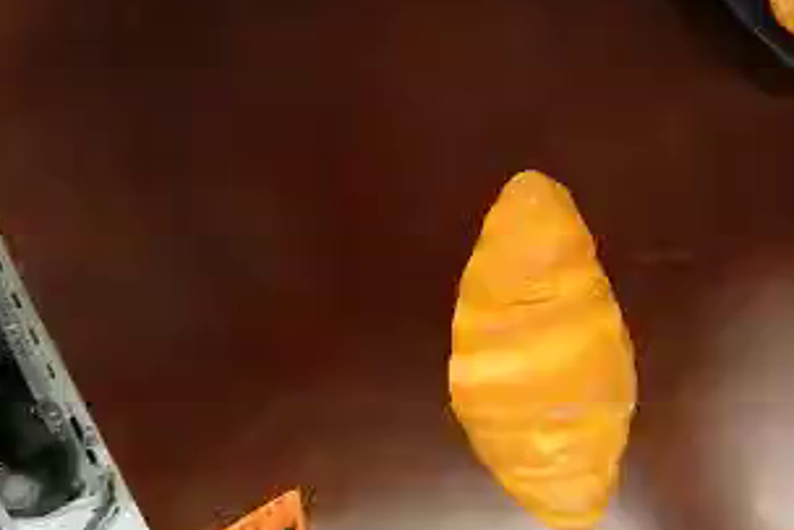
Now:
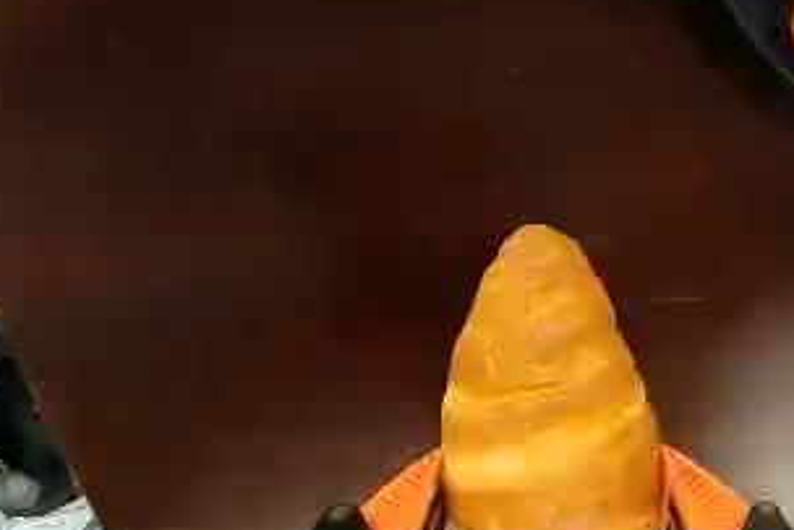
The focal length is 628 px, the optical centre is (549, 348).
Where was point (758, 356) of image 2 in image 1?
[745, 312]
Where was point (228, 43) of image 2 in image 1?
[238, 14]
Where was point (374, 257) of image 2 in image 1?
[379, 218]
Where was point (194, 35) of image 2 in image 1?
[206, 7]
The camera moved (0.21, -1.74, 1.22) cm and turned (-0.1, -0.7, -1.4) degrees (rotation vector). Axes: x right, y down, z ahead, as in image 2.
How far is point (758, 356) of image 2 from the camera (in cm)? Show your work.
In image 1: (745, 312)
Lens distortion: small
With the camera's turn undone = (745, 312) rotated by (0.1, 0.7, 1.4) degrees = (754, 316)
Disparity in y = 316 − 356 = -40 px
Pixels from centre = 316 − 348 = -32 px
Depth = (focal length × move down − pixels from centre × move ahead) / disparity = (628 × (-1.74) − (-32) × 1.22) / (-40) = (-1092.72 − (-39.04)) / (-40) = -1053.68 / (-40) = 26.3 cm
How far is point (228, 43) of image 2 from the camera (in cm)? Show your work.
In image 1: (238, 14)
Lens distortion: small
With the camera's turn undone = (238, 14) rotated by (0.1, 0.7, 1.4) degrees = (255, 7)
Disparity in y = 7 − 43 = -36 px
Pixels from centre = 7 − 348 = -341 px
Depth = (focal length × move down − pixels from centre × move ahead) / disparity = (628 × (-1.74) − (-341) × 1.22) / (-36) = (-1092.72 − (-416.02)) / (-36) = -676.7 / (-36) = 18.8 cm
